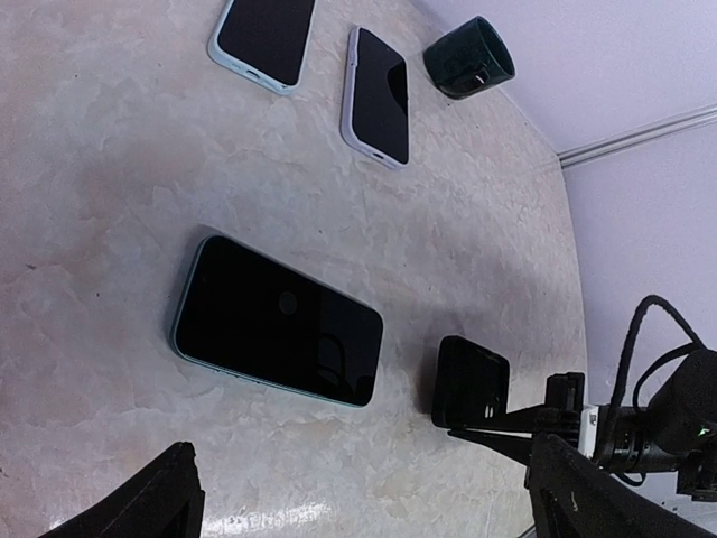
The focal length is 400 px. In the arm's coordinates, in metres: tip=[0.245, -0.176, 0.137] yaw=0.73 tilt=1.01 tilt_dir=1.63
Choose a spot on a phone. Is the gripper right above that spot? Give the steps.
Phone: at (254, 319)
Where the gripper would land: (188, 418)
Error right in the image ≈ 0.035 m
Error up in the image ≈ 0.056 m
Image right, in the arm's axes = (cos(yaw), sin(yaw)) = (cos(0.73), sin(0.73)) = (0.745, 0.667)
Image up, in the arm's axes = (-sin(yaw), cos(yaw)) = (-0.667, 0.745)
Move = error right × image right + error up × image up = 0.035 × (0.745, 0.667) + 0.056 × (-0.667, 0.745) = (-0.011, 0.065) m
New position = tip + move = (0.245, -0.176) + (-0.011, 0.065) = (0.234, -0.111) m
Length of the move = √((-0.011)² + 0.065²) = 0.066 m
Lined up (within 0.02 m)? 0.066 ≥ 0.02, so no
